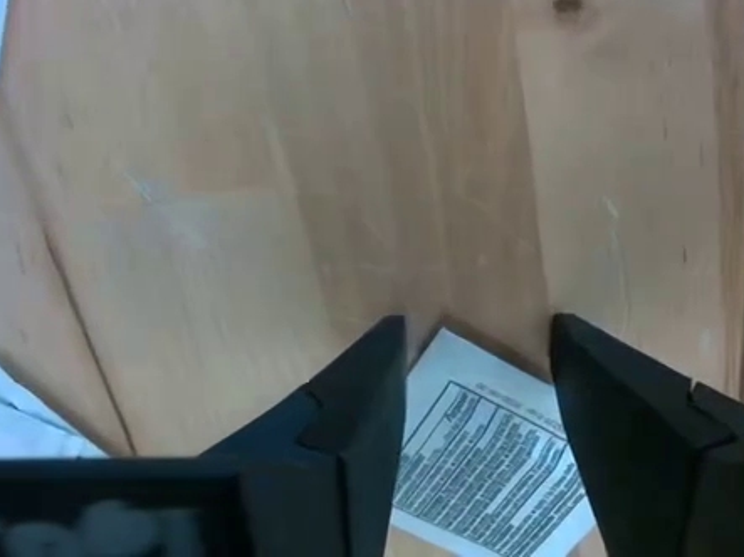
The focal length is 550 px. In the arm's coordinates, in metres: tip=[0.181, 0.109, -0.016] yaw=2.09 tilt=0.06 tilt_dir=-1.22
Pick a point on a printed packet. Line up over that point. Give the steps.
Printed packet: pixel (484, 447)
Where the gripper would land: (493, 343)
Error right in the picture ≈ -0.001 m
Error up in the picture ≈ -0.021 m
Picture right, in the arm's axes = (cos(yaw), sin(yaw)) = (cos(2.09), sin(2.09)) = (-0.496, 0.868)
Picture up, in the arm's axes = (-sin(yaw), cos(yaw)) = (-0.868, -0.496)
Move = error right × picture right + error up × picture up = -0.001 × (-0.496, 0.868) + (-0.021) × (-0.868, -0.496) = (0.019, 0.010) m
Target = tip + move = (0.181, 0.109) + (0.019, 0.010) = (0.200, 0.119) m
Length of the move = √(0.019² + 0.010²) = 0.021 m
Lined up to begin with (within 0.02 m)? 0.021 ≥ 0.02, so no
